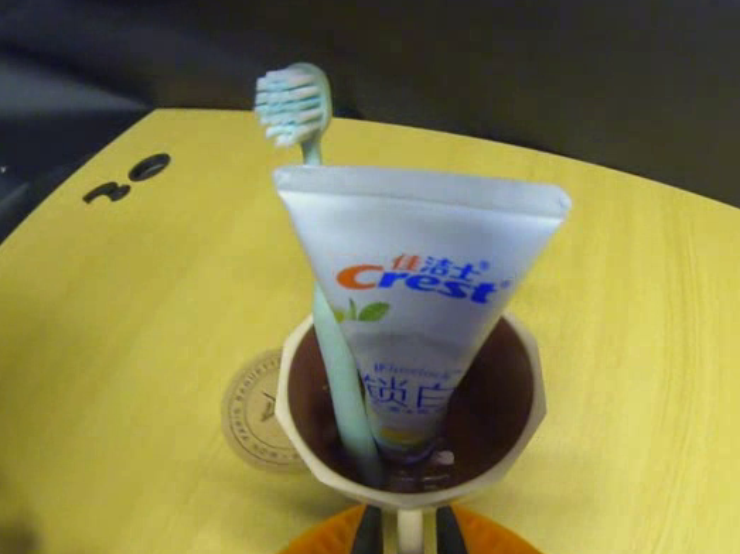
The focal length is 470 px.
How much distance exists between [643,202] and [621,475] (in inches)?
10.28

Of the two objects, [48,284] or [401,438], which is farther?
[48,284]

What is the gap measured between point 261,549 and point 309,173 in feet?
0.733

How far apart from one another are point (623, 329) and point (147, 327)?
1.098 feet

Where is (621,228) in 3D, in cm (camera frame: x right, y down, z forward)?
(19.9, -4.7, 31.9)

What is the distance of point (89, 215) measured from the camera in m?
0.429

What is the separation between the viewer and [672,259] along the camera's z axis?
0.292 meters

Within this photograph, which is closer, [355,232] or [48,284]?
[355,232]

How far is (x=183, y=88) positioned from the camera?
0.506 meters

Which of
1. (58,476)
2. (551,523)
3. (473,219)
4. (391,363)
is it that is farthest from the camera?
(58,476)

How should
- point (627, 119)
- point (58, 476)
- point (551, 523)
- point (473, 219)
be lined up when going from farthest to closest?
1. point (627, 119)
2. point (58, 476)
3. point (551, 523)
4. point (473, 219)

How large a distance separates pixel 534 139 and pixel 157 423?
0.401 meters

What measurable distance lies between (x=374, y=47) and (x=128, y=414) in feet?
1.254

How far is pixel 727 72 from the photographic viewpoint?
22.0 cm

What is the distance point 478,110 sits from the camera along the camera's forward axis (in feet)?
1.242

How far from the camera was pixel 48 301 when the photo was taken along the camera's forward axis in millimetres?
347

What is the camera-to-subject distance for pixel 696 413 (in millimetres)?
210

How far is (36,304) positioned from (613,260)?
502 mm

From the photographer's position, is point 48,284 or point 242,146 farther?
point 242,146

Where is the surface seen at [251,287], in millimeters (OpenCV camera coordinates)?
(-87, 8, 323)

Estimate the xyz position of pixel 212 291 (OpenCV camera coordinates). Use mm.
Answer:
(-118, 11, 326)

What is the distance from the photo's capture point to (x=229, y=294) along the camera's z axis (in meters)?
0.321

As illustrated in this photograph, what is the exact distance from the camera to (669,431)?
206 mm
